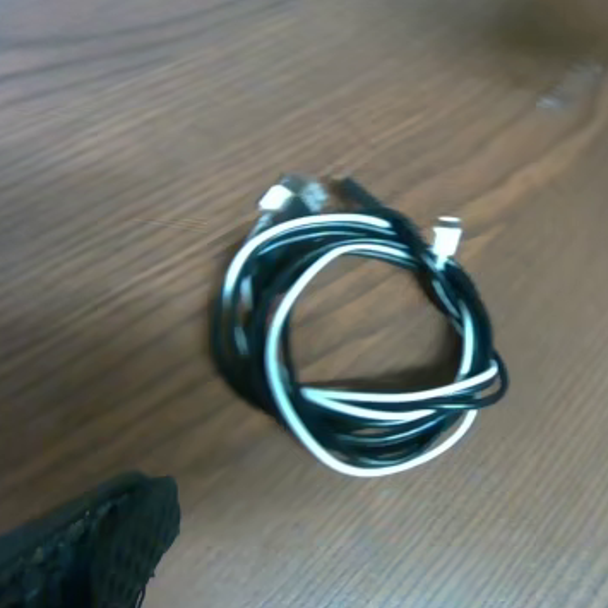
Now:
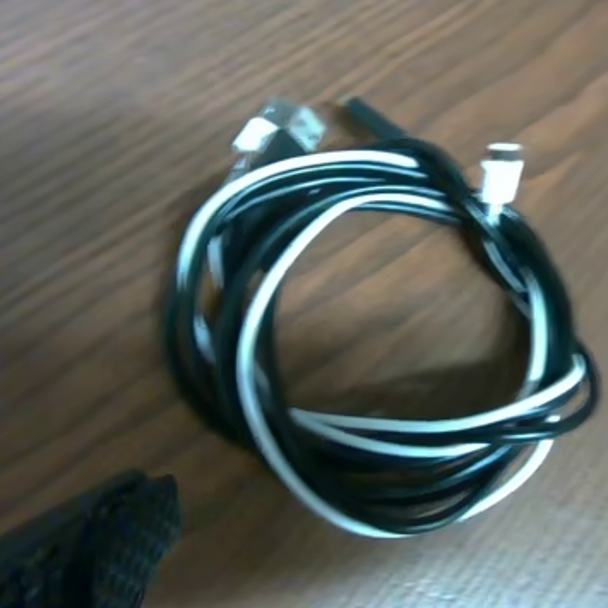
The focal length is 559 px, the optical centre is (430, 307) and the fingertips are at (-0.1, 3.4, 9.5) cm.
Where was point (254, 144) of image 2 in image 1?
[276, 205]
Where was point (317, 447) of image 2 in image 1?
[317, 412]
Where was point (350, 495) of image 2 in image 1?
[338, 444]
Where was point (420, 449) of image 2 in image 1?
[387, 413]
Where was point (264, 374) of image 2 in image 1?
[283, 360]
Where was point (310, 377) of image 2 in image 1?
[310, 367]
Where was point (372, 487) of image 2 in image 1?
[353, 439]
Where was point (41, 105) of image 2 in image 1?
[123, 167]
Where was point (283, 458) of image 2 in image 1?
[295, 415]
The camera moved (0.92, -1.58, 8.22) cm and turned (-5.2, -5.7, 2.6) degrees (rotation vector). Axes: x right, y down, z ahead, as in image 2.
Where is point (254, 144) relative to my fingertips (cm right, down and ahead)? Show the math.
Same point in image 1: (276, 205)
Lens distortion: small
Corrected for the turn = (276, 205) rotated by (5.2, 5.7, -2.6) degrees = (326, 160)
Parallax in x = 326 - 254 = 72 px
Pixels from centre = 326 - 430 = -104 px
Depth = (focal length · move right - pixels from centre · move ahead) / parallax = (559 · 0.92 - (-104) · 8.22) / 72 = (514.28 - (-854.88)) / 72 = 1369.16 / 72 = 19.0 cm
Right of the camera = (x - centre x) · depth / focal length = (254 - 430) · 19.0 / 559 = -6.0 cm
Down from the camera = (y - centre y) · depth / focal length = (144 - 307) · 19.0 / 559 = -5.5 cm
From the fingertips = (right, down, depth) - fingertips = (-6.0, -5.5, 19.0) - (-0.1, 3.4, 9.5) = (-5.9, -8.9, 9.5) cm
Is that point where the fingertips would close? no
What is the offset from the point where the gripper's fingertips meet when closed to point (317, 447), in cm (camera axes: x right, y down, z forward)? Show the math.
Same point in image 1: (317, 412)
Lens distortion: small
Corrected for the turn = (317, 412) rotated by (5.2, 5.7, -2.6) degrees = (379, 363)
Parallax in y = 363 - 447 = -84 px
Pixels from centre = 363 - 307 = 56 px
Depth = (focal length · move down - pixels from centre · move ahead) / parallax = (559 · (-1.58) - 56 · 8.22) / (-84) = (-883.22 - 460.32) / (-84) = -1343.54 / (-84) = 16.0 cm
Right of the camera = (x - centre x) · depth / focal length = (317 - 430) · 16.0 / 559 = -3.2 cm
Down from the camera = (y - centre y) · depth / focal length = (447 - 307) · 16.0 / 559 = 4.0 cm
From the fingertips = (right, down, depth) - fingertips = (-3.2, 4.0, 16.0) - (-0.1, 3.4, 9.5) = (-3.1, 0.6, 6.5) cm
Is that point where the fingertips would close? no
